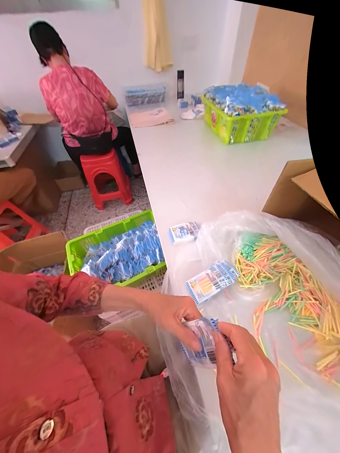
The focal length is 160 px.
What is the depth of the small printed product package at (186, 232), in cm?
56.5
